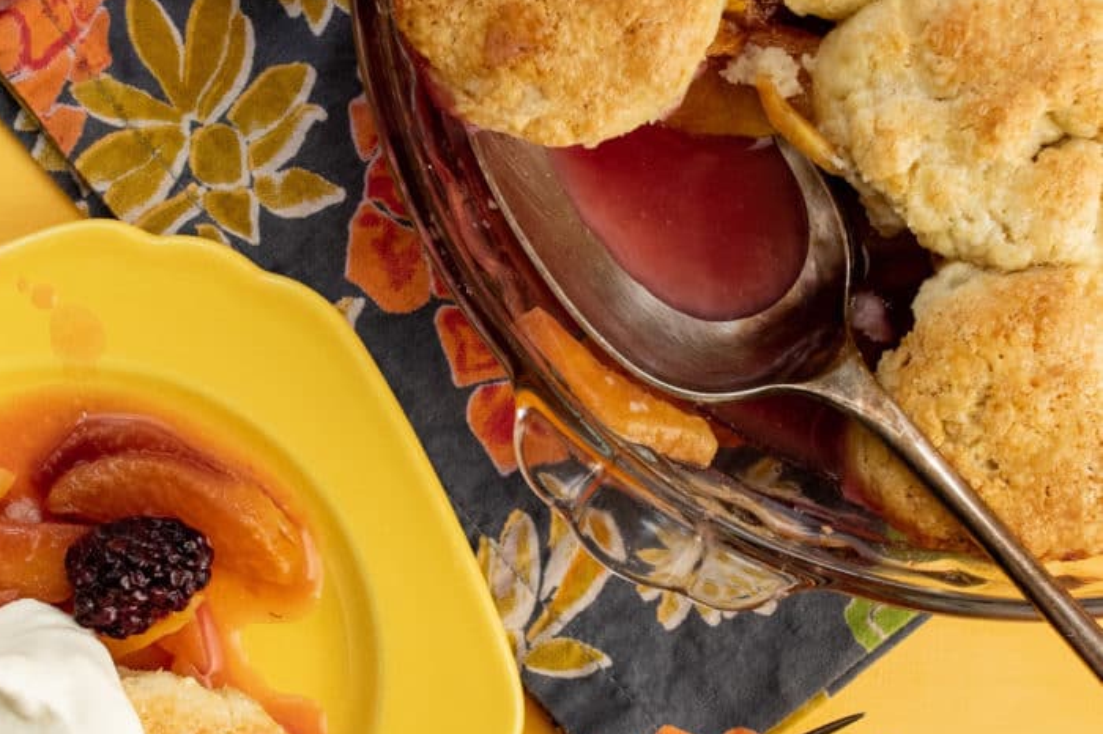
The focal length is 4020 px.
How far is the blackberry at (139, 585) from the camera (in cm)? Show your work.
Edges: (66, 569), (212, 569)
Real size ≈ 2.7 cm
Apparent size = 212 − 66 = 146 px
Depth = focal length × real size ÷ apparent size = 4020 × 2.7 ÷ 146 = 74.3 cm
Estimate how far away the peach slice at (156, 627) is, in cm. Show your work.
Edges: (102, 643), (207, 591)
Real size ≈ 2.2 cm
Apparent size = √((207 − 102)² + (643 − 591)²) = 117 px
Depth = focal length × real size ÷ apparent size = 4020 × 2.2 ÷ 117 = 75.6 cm
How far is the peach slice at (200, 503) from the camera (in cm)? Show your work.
Edges: (58, 477), (316, 581)
Real size ≈ 5.3 cm
Apparent size = √((316 − 58)² + (581 − 477)²) = 278 px
Depth = focal length × real size ÷ apparent size = 4020 × 5.3 ÷ 278 = 76.6 cm
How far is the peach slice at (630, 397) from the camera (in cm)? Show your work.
Edges: (517, 326), (714, 458)
Real size ≈ 4.3 cm
Apparent size = √((714 − 517)² + (458 − 326)²) = 237 px
Depth = focal length × real size ÷ apparent size = 4020 × 4.3 ÷ 237 = 72.9 cm
